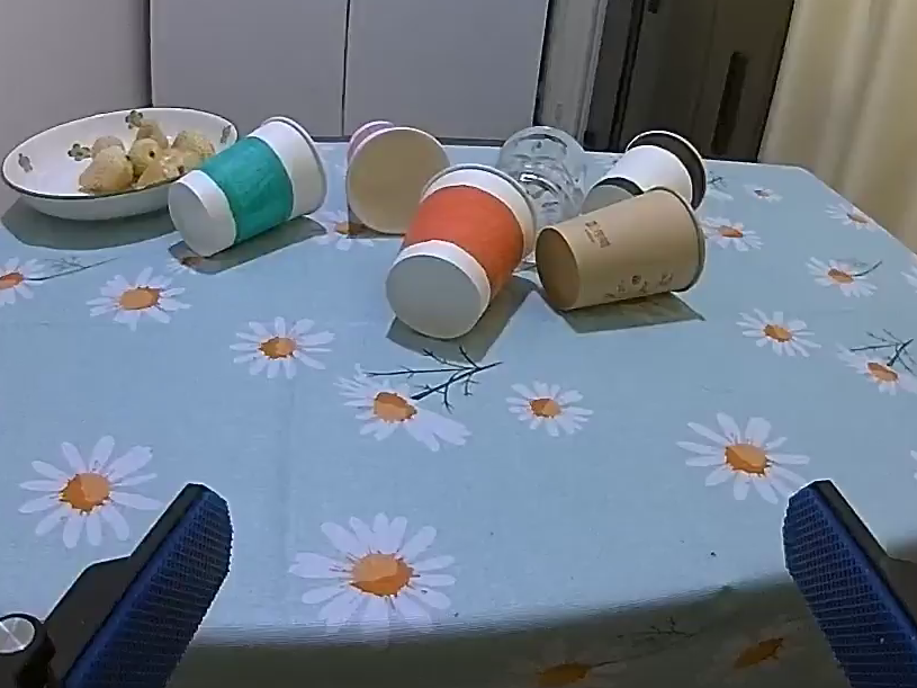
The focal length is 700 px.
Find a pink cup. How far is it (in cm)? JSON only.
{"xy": [395, 177], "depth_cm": 46.9}
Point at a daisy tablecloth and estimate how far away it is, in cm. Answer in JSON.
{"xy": [509, 446], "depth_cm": 31.6}
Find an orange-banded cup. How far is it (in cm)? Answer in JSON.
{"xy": [459, 250], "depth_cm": 36.1}
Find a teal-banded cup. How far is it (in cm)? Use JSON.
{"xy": [246, 202], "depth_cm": 41.8}
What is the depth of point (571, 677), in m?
0.259
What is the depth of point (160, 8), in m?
1.440
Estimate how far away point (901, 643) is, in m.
0.070
